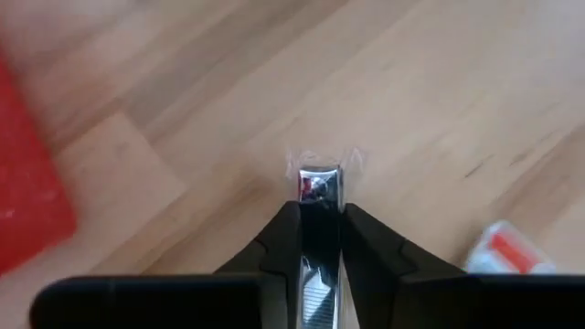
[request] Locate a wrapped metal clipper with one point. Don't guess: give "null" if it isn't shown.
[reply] (318, 178)
